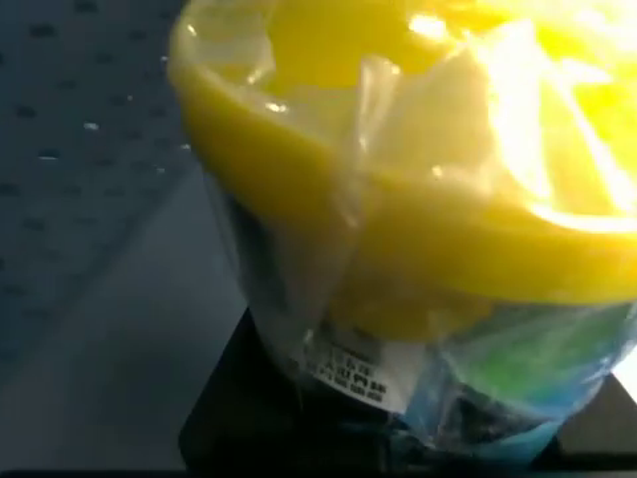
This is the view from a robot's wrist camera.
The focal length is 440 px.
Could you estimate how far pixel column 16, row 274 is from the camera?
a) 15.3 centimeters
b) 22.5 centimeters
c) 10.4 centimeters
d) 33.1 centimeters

b

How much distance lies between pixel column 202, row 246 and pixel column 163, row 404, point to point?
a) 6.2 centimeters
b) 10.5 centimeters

b

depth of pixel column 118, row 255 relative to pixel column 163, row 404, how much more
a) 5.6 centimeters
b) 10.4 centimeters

a

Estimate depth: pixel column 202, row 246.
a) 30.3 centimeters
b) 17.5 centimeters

a

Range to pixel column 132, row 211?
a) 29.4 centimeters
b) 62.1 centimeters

a

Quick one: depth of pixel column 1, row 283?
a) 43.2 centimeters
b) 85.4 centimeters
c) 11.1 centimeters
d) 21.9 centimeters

d

